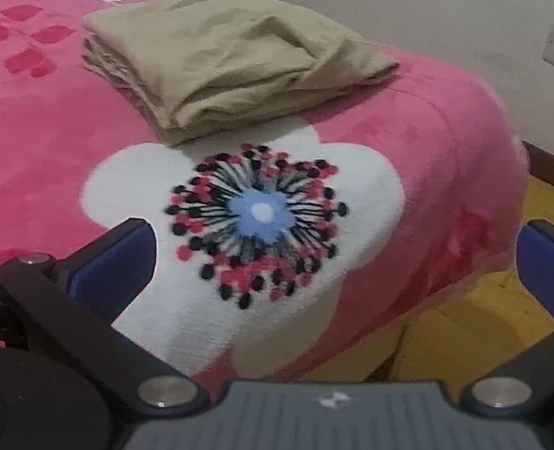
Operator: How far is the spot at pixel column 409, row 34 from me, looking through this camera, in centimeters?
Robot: 134.4 cm.
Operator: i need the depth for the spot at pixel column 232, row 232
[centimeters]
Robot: 38.0 cm.
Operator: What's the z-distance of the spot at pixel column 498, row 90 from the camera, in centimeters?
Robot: 124.0 cm.
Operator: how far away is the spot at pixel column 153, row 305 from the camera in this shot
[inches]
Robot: 13.3 in.
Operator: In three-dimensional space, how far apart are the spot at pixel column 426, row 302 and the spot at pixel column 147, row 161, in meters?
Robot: 0.285 m.
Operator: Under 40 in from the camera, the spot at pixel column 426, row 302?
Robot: Yes.
